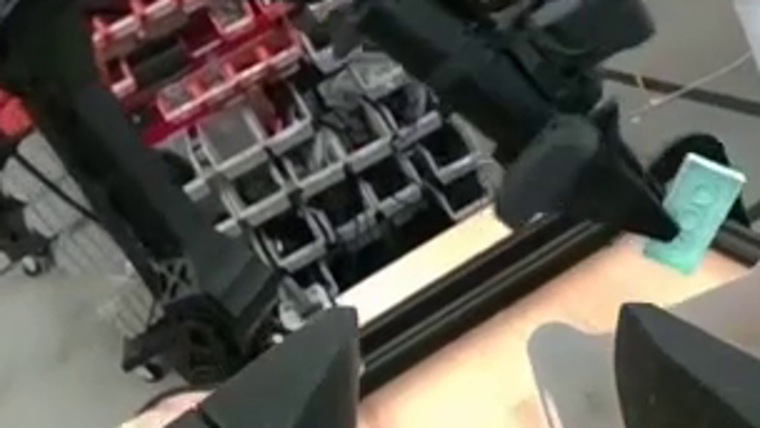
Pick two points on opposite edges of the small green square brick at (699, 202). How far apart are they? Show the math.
Actual size ~ 6.2 cm
Edge pixels: (668, 263), (719, 163)
Apparent size = sqrt((719 - 668)**2 + (263 - 163)**2) = 112 px
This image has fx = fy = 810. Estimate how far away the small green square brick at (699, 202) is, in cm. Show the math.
Depth = focal length * actual size / apparent size = 810 * 6.2 / 112 = 44.8 cm
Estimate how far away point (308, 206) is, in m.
2.334
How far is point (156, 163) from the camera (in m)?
0.602
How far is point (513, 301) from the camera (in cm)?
69.4
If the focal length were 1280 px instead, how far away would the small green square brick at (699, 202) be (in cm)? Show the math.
Depth = focal length * actual size / apparent size = 1280 * 6.2 / 112 = 70.9 cm
